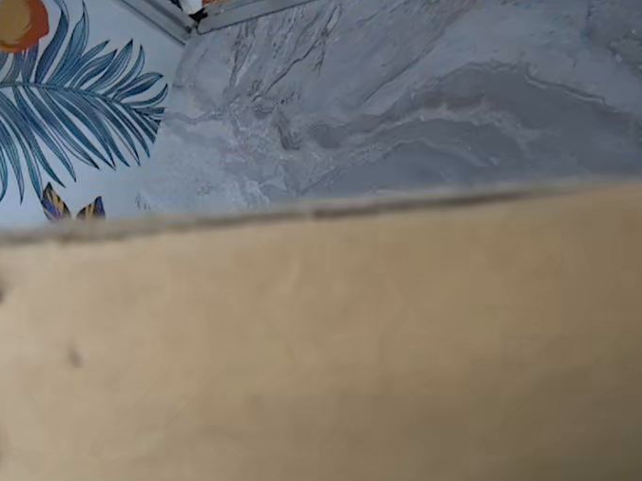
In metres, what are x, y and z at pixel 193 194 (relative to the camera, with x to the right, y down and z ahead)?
(-0.143, -0.047, 0.686)

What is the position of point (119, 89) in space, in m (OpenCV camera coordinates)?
(-0.263, -0.180, 0.800)

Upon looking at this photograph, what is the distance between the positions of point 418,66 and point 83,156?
1.452 ft

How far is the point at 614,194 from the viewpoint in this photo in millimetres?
48

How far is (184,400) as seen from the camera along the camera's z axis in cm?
6.7

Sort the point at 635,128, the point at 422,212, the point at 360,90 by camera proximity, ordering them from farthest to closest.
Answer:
the point at 360,90 > the point at 635,128 > the point at 422,212

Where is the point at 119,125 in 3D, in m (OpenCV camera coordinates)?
(-0.264, -0.139, 0.802)

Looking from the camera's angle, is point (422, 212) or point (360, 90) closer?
point (422, 212)

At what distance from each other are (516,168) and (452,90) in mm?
90

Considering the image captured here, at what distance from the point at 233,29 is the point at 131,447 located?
2.357 ft

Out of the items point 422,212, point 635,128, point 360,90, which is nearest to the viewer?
point 422,212

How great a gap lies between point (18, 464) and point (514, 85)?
452 millimetres

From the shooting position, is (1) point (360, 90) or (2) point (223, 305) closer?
(2) point (223, 305)

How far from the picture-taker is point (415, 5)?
564mm

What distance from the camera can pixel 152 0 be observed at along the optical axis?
799 mm

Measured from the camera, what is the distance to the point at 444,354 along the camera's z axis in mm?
60

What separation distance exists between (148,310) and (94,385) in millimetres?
14

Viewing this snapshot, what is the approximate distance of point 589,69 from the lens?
440mm

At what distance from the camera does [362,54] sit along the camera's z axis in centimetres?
58.5

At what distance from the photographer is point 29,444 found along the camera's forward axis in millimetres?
73

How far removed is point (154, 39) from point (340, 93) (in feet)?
1.199

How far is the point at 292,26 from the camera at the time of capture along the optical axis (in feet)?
2.204
